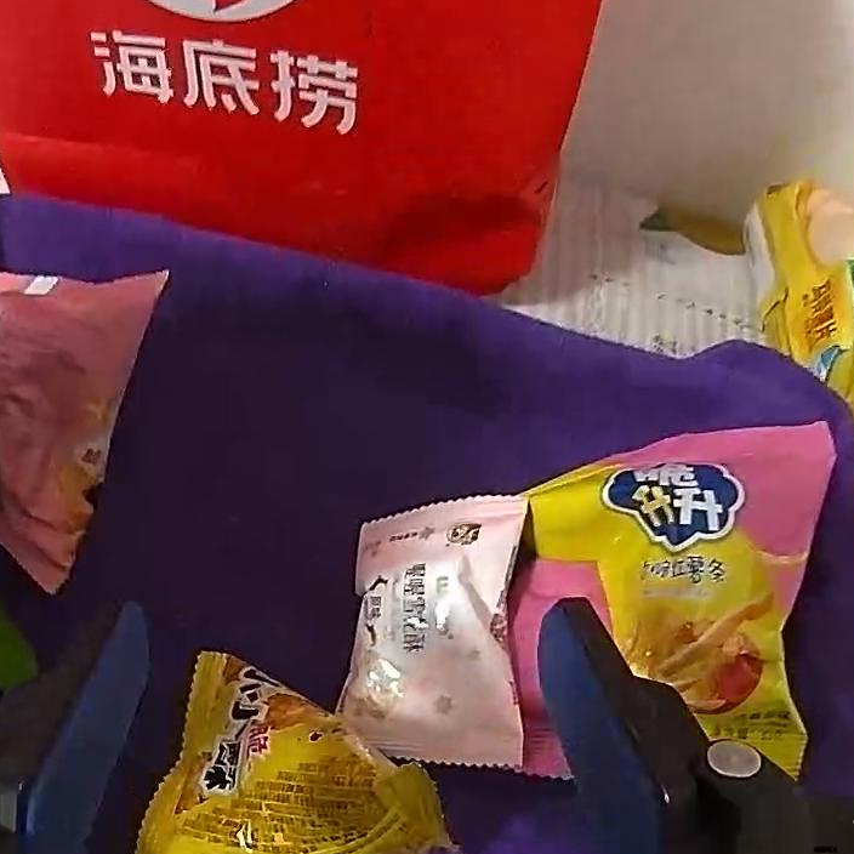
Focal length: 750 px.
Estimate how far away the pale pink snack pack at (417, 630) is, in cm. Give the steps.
Actual size ≈ 4.0 cm
Opposite edges: (356, 630), (507, 631)
Size in pixels = sqrt((507 - 356)^2 + (631 - 630)^2) = 151 px
Distance from the camera = focal length * actual size / size in pixels = 750 * 4.0 / 151 = 19.9 cm
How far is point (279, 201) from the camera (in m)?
0.258
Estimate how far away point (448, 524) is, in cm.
21.0
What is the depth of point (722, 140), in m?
0.305
